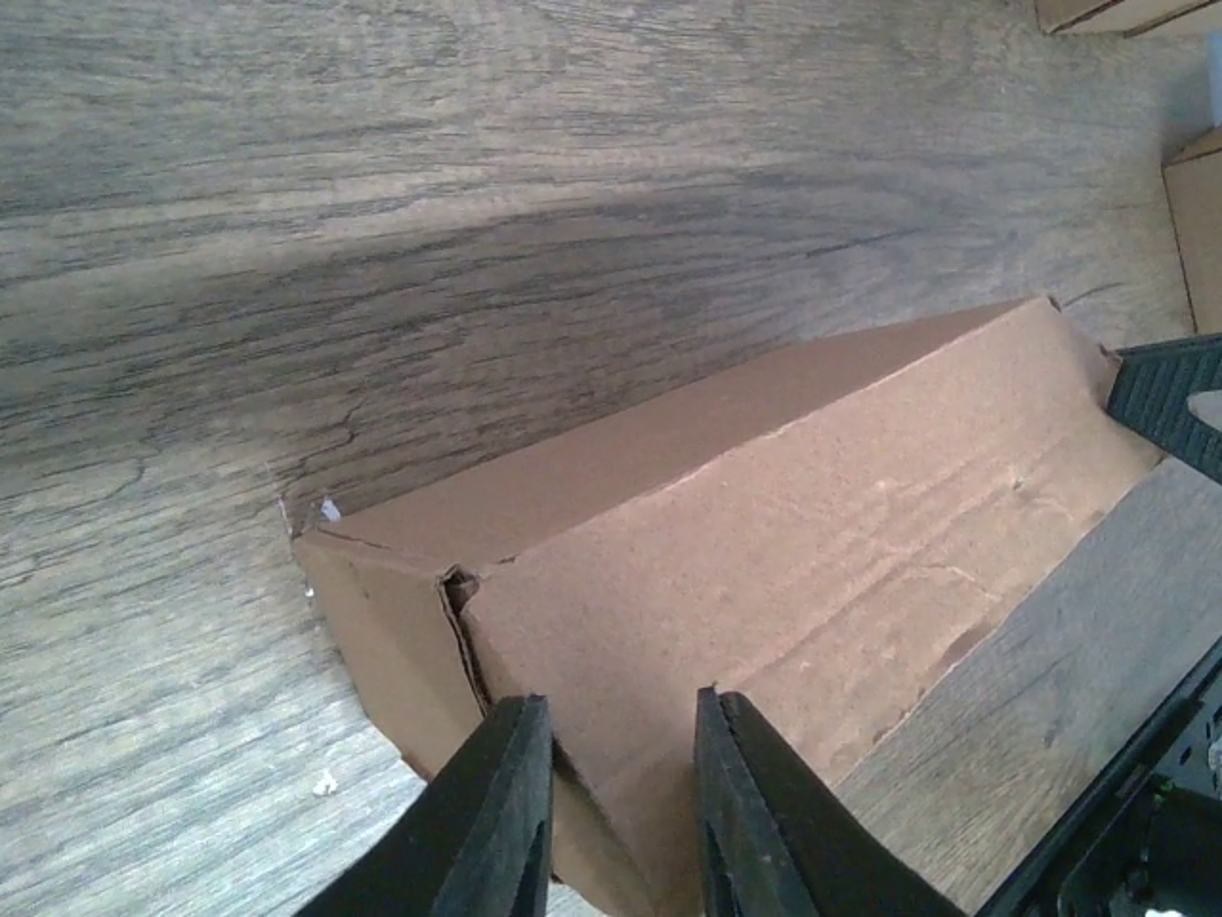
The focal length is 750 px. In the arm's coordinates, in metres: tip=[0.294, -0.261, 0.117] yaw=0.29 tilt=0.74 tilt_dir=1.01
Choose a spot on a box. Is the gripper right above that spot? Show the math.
Box: at (799, 530)
Spot straight below the gripper: (615, 733)
Gap right in the picture ≈ 0.042 m
Gap up in the picture ≈ 0.024 m
Picture right, in the arm's axes = (cos(yaw), sin(yaw)) = (cos(0.29), sin(0.29)) = (0.958, 0.286)
Picture up, in the arm's axes = (-sin(yaw), cos(yaw)) = (-0.286, 0.958)
Move = gap right × picture right + gap up × picture up = 0.042 × (0.958, 0.286) + 0.024 × (-0.286, 0.958) = (0.033, 0.035) m
Goal = tip + move = (0.294, -0.261) + (0.033, 0.035) = (0.327, -0.226) m
Distance to move = √(0.033² + 0.035²) = 0.048 m
Lined up (within 0.02 m)? 0.048 ≥ 0.02, so no
